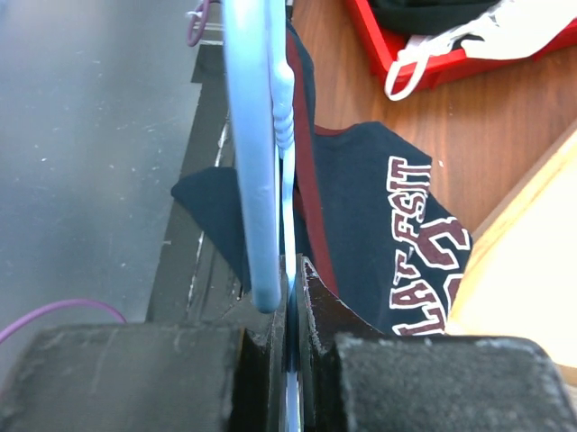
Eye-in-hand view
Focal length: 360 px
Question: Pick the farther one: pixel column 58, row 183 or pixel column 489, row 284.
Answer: pixel column 58, row 183

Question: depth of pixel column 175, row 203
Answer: 46.6 cm

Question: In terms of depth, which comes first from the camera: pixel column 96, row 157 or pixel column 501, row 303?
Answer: pixel column 501, row 303

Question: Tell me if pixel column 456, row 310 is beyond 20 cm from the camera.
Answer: yes

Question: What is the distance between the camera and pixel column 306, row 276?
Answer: 11.6 cm

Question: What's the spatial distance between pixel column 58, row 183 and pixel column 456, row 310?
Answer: 54.3 cm

